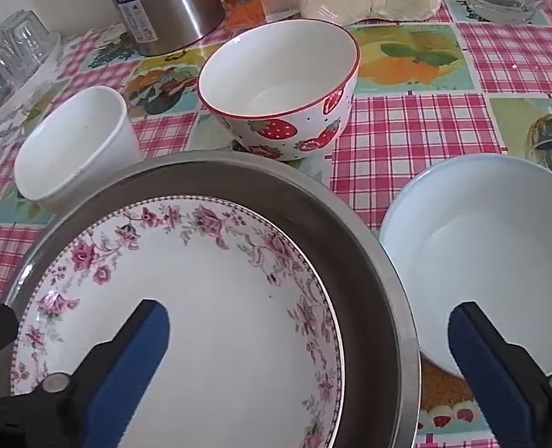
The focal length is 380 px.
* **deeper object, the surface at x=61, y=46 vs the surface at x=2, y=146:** the surface at x=61, y=46
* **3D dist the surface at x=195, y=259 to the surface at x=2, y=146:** 42.0 cm
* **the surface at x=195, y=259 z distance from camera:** 20.6 cm
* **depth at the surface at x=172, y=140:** 32.3 cm
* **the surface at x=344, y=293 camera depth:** 15.5 cm
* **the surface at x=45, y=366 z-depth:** 18.1 cm
